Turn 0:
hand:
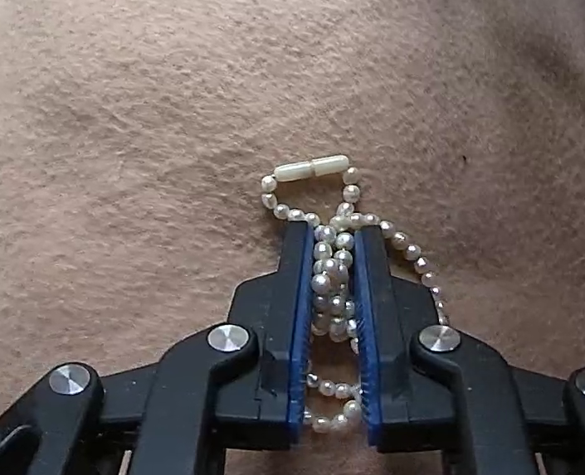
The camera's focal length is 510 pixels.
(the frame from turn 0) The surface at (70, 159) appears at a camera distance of 12.2 centimetres.
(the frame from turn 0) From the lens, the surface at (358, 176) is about 12.9 centimetres away.
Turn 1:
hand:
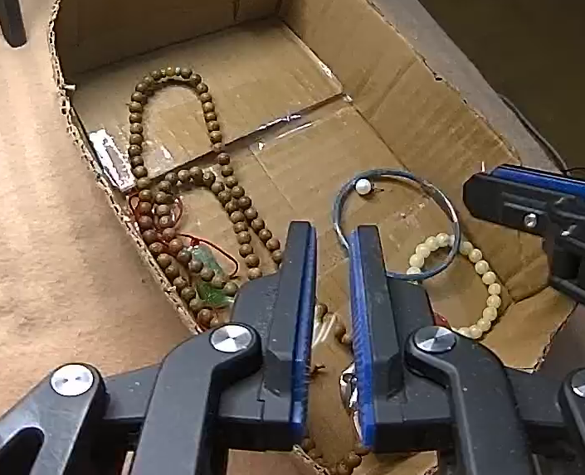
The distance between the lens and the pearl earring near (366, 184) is 27.8 centimetres.
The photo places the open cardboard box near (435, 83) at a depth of 25.9 centimetres.
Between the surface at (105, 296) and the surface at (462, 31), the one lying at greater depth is the surface at (462, 31).
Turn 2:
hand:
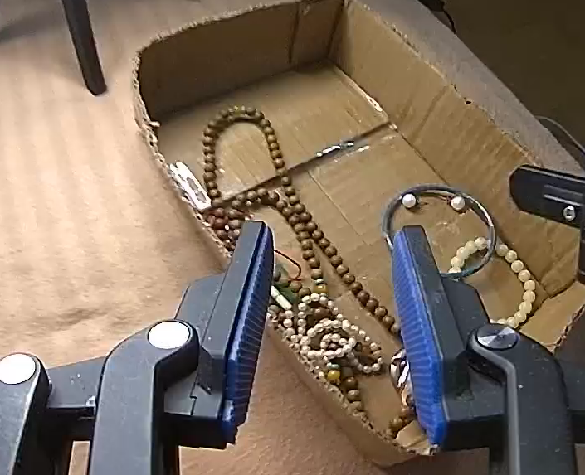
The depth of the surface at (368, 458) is 24.3 centimetres.
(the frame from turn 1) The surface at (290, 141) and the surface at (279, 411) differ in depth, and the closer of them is the surface at (279, 411).
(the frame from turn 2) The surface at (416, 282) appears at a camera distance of 10.0 centimetres.
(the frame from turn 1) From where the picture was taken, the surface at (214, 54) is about 29.1 centimetres away.
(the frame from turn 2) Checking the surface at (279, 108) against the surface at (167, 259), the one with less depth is the surface at (167, 259).
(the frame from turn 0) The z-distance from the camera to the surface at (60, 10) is 12.7 centimetres.
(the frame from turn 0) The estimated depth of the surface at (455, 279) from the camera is 12.8 centimetres.
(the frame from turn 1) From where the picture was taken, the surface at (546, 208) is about 16.1 centimetres away.
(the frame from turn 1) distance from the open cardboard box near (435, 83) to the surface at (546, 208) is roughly 12.3 centimetres
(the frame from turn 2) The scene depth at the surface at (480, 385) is 7.8 centimetres.
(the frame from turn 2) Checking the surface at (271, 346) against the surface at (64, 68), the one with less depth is the surface at (271, 346).
